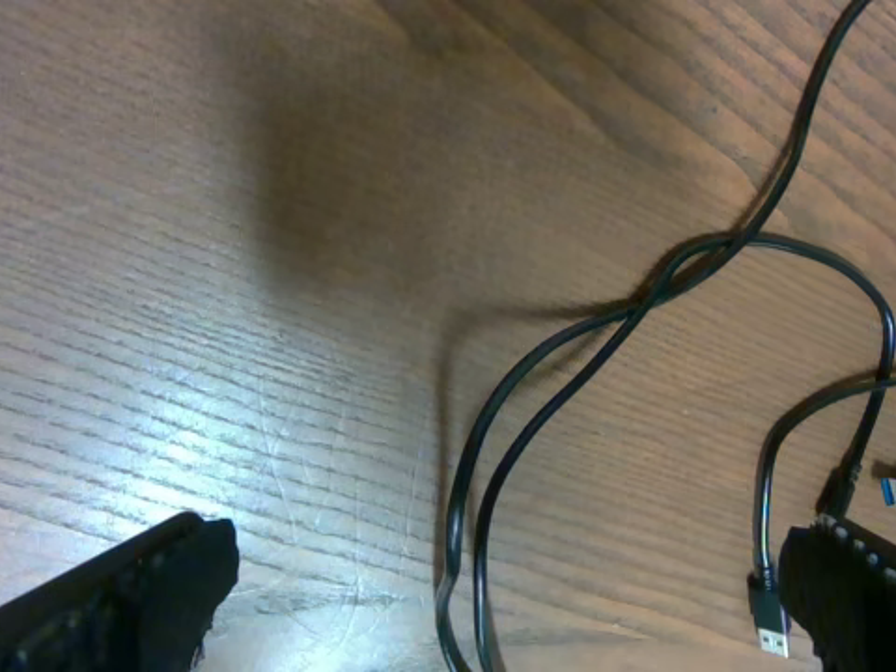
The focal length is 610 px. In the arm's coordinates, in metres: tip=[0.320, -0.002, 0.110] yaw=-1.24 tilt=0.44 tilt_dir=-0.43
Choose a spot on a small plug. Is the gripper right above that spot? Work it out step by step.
Small plug: at (771, 622)
Going straight down, the gripper lands at: (400, 385)
Error right in the picture: about 0.160 m
Error up in the picture: about -0.115 m
Picture right, in the arm's axes = (cos(yaw), sin(yaw)) = (cos(-1.24), sin(-1.24)) = (0.325, -0.946)
Picture up, in the arm's axes = (-sin(yaw), cos(yaw)) = (0.946, 0.325)
Move = error right * picture right + error up * picture up = 0.160 * (0.325, -0.946) + (-0.115) * (0.946, 0.325) = (-0.057, -0.189) m
Goal = tip + move = (0.320, -0.002) + (-0.057, -0.189) = (0.263, -0.191) m
Length of the move = sqrt((-0.057)^2 + (-0.189)^2) = 0.197 m
Lined up (within 0.02 m)? 0.197 >= 0.02, so no
